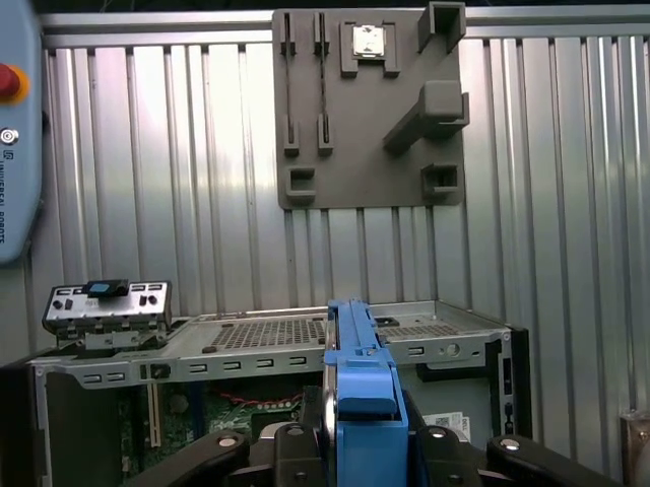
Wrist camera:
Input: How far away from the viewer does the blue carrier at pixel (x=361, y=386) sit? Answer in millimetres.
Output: ~118 mm
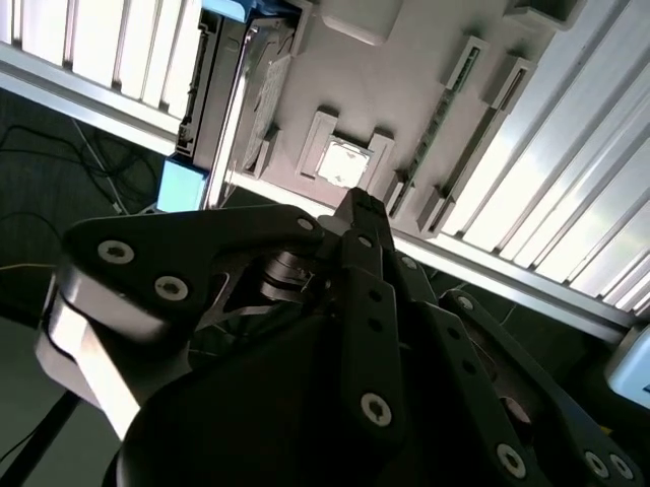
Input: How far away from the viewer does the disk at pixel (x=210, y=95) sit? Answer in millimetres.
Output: ~169 mm
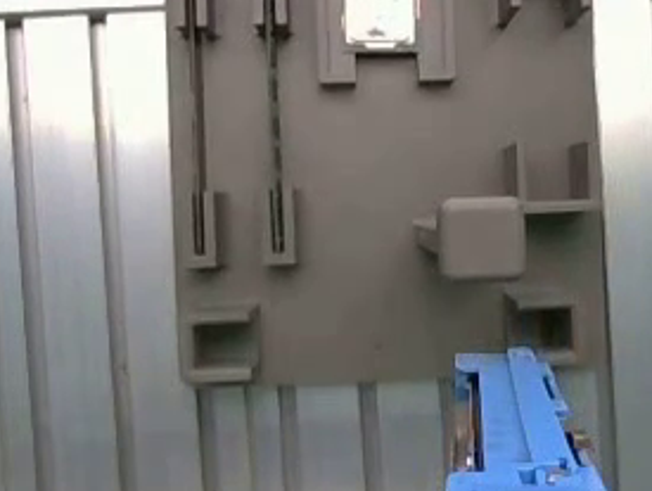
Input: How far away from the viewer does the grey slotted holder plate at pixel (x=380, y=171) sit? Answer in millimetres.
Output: ~456 mm
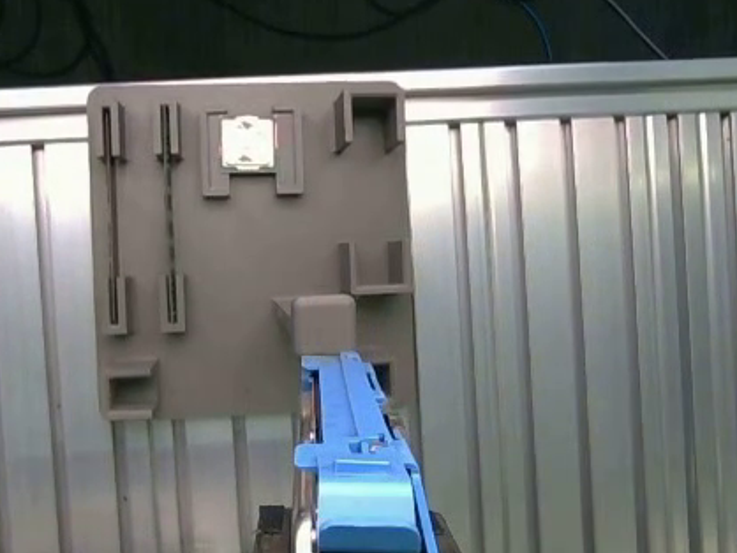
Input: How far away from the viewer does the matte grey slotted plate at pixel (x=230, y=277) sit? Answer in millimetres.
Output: ~449 mm
